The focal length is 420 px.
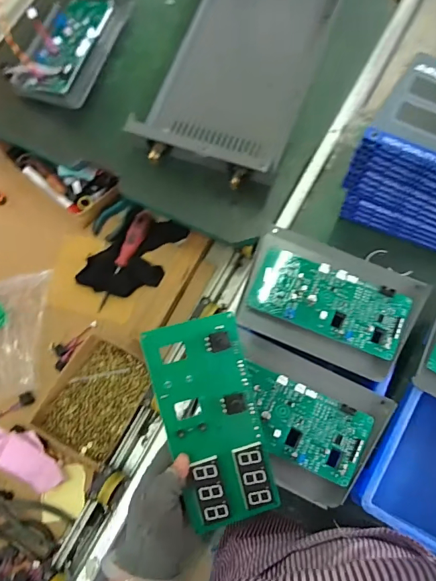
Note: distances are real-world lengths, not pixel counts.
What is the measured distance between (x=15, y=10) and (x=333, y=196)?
66.8cm

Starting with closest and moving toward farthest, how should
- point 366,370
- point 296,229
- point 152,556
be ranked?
point 152,556
point 366,370
point 296,229

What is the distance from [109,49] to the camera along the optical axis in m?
0.798

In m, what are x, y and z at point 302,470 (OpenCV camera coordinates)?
(0.099, 0.211, 0.459)

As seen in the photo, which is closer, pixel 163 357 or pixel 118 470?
pixel 163 357

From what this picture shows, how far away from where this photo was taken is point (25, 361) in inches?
27.11

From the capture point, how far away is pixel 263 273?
553mm

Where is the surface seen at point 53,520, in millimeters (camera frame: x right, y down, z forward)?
(-248, 353, 630)

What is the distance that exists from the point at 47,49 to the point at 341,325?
2.214 feet

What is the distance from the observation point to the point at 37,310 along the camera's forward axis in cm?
73.0

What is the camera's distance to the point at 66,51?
2.588 ft

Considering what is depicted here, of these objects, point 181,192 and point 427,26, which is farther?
point 427,26

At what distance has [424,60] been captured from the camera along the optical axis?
541mm

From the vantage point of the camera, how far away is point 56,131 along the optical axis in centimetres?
80.5

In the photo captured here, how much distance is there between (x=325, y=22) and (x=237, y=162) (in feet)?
1.164

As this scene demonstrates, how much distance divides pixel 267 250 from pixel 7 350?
44.2 centimetres

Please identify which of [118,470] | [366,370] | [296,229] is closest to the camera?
[366,370]

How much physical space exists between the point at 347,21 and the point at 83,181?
0.547m

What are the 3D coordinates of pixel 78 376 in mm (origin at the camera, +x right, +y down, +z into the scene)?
(-219, 141, 690)

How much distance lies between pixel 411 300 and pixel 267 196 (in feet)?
0.975

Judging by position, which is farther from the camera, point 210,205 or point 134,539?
point 210,205

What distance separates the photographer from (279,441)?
469mm

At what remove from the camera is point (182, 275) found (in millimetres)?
731
